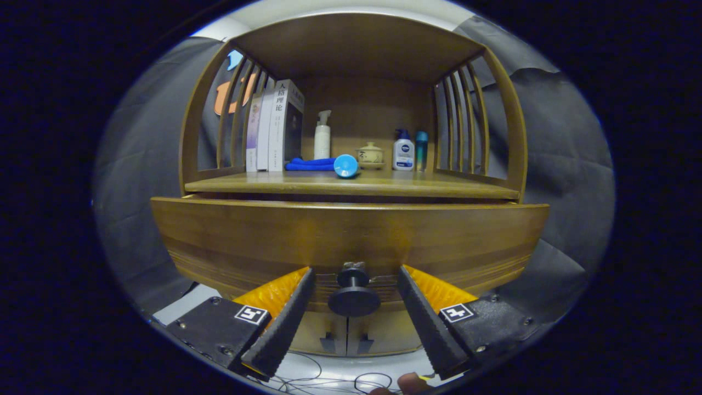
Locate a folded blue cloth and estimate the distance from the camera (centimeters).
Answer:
(309, 162), 37.9 centimeters

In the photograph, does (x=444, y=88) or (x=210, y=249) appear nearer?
(x=210, y=249)

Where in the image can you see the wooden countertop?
[439,186]

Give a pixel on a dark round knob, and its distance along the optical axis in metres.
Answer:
(354, 298), 0.109 metres

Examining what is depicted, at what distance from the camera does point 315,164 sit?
0.375 metres

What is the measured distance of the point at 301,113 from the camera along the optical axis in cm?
45.5

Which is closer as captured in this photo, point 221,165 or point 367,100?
point 221,165

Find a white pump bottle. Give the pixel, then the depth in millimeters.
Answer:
[322, 136], 449 millimeters

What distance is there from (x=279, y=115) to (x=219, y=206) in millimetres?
306

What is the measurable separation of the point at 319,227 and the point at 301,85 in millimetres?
572

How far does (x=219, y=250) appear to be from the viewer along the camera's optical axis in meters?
0.140

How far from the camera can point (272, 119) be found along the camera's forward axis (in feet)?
1.087

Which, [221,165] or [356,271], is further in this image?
[221,165]

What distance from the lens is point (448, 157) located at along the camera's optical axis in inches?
16.78

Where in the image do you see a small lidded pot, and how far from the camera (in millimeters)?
(369,155), 437 millimeters

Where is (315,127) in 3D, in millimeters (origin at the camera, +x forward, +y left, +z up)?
(485, 125, 257)

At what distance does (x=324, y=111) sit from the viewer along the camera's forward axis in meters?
0.443

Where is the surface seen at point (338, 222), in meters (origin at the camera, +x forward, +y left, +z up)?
(0.134, 0.014, -0.019)

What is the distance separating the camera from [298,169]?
37.1cm

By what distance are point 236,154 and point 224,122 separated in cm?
10.2

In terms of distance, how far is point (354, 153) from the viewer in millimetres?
510

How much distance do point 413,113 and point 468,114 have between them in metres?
0.212
